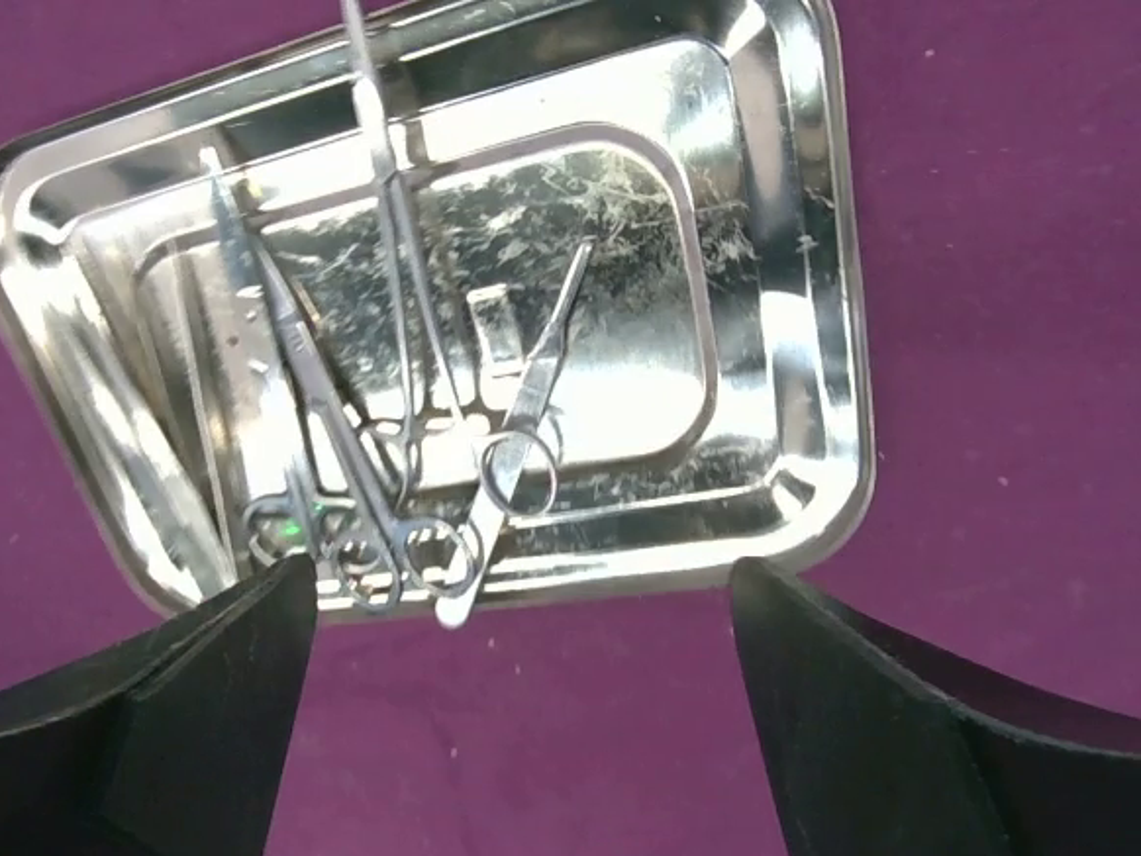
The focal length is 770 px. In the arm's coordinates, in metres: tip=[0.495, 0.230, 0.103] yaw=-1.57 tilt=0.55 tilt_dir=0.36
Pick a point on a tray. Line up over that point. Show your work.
Tray: at (673, 132)
Spot straight below the gripper: (584, 446)
Error right in the image ≈ 0.020 m
Error up in the image ≈ 0.083 m
Image right, in the arm's axes = (cos(yaw), sin(yaw)) = (cos(-1.57), sin(-1.57)) = (0.001, -1.000)
Image up, in the arm's axes = (-sin(yaw), cos(yaw)) = (1.000, 0.001)
Move = error right × image right + error up × image up = 0.020 × (0.001, -1.000) + 0.083 × (1.000, 0.001) = (0.083, -0.020) m
New position = tip + move = (0.495, 0.230) + (0.083, -0.020) = (0.578, 0.210) m
Distance to move = √(0.083² + (-0.020)²) = 0.085 m
Lined up already (within 0.02 m)? 0.085 ≥ 0.02, so no
